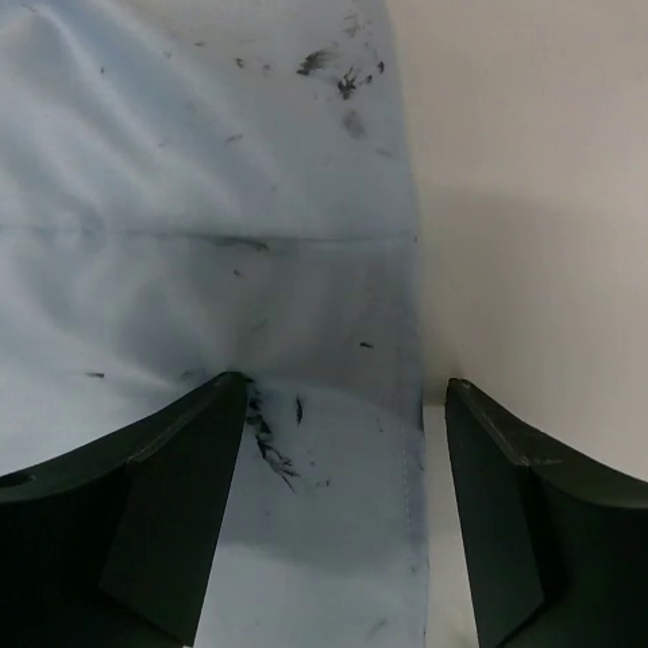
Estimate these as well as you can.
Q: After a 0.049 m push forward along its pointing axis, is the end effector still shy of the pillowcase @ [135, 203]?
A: no
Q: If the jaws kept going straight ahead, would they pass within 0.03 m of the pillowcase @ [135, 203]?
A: no
